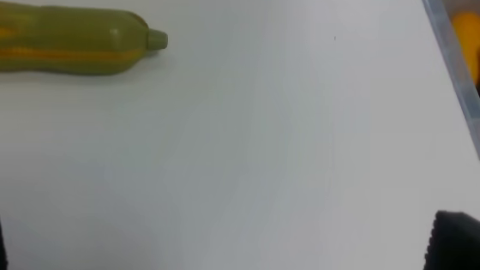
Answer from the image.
The side of the gripper that the corn cob at (x=44, y=39) is on is the left.
The corn cob at (x=44, y=39) lies at roughly 38.3 cm from the camera.
